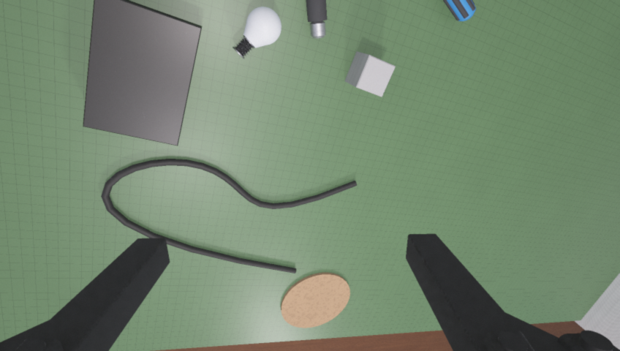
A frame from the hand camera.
Estimate the distance that separates the point at (322,332) and the bulb at (259,30).
Options: 44.1 cm | 81.4 cm | 150.3 cm | 277.5 cm
44.1 cm

Estimate how far from the lens the bulb at (259,30) is.
Options: 25.7 cm | 12.1 cm
25.7 cm

If you stretched a string from the coaster at (315,300) straight to the plug at (316,17), how long would it be?
Options: 36.3 cm | 54.4 cm | 24.2 cm
36.3 cm

Which is the more faraway one, the coaster at (315,300) or the box at (139,71)?
Options: the box | the coaster
the coaster

Which lies at a shorter distance from the camera: the cube at (369,73) or the point at (300,259)?
Options: the point at (300,259) | the cube at (369,73)
the cube at (369,73)

Is the plug at (316,17) out past 60 cm from the camera?
Options: No | Yes
No

camera to the point at (551,282) distance pls
Options: 179.8 cm | 64.1 cm | 107.4 cm
64.1 cm

